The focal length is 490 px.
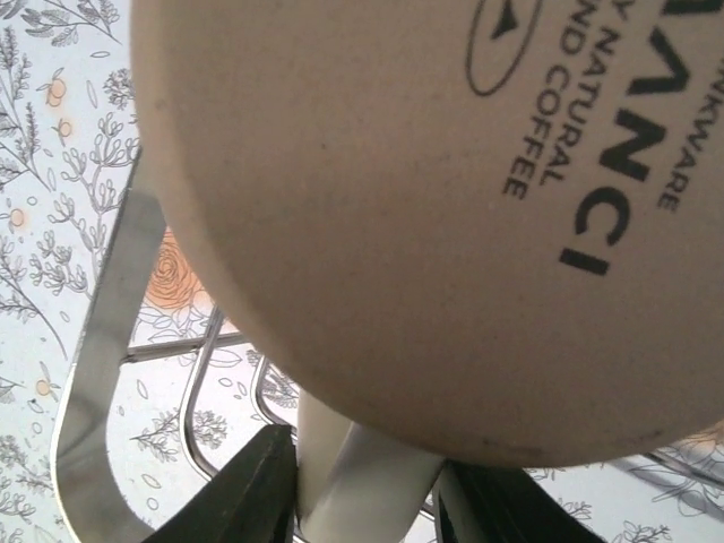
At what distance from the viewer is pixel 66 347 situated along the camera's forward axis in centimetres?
24.7

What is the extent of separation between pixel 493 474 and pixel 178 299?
0.188 meters

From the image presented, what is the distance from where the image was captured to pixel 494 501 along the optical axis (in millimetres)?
63

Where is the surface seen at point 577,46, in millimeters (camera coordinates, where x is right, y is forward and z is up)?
(21, 47, 22)

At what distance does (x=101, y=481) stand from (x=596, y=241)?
114 millimetres

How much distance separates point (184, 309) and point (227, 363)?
0.107 ft

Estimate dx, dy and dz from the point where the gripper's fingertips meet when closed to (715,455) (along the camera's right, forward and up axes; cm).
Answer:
(11.8, 6.8, -2.8)

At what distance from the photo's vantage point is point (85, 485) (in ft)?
0.346

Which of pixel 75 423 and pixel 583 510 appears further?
pixel 583 510

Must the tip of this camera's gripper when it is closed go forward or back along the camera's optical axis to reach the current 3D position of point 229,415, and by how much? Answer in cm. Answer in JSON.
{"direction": "forward", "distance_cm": 12.5}

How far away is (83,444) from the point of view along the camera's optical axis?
106 mm

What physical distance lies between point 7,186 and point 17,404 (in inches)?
4.57

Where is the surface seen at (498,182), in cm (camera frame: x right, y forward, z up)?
(1.4, 5.0, 0.9)

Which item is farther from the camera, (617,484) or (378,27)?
(617,484)

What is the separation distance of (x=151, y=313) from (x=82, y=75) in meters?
0.120

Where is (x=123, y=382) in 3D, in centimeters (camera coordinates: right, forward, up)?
(-11.7, 23.7, -5.5)

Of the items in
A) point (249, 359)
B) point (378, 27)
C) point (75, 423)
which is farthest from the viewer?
point (249, 359)

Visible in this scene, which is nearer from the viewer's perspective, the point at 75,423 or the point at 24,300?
the point at 75,423

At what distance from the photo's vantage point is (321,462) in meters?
0.078

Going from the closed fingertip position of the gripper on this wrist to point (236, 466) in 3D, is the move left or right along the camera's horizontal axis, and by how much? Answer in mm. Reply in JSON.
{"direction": "left", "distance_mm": 21}

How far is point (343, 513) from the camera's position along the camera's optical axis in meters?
0.079

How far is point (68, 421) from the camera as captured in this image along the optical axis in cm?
10.2

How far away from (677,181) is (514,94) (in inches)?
0.75

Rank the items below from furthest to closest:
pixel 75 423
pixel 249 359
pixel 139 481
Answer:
pixel 139 481
pixel 249 359
pixel 75 423

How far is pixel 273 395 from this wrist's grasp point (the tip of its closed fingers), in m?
0.126

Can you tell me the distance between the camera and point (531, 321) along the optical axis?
53mm

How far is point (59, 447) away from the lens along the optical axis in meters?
0.102
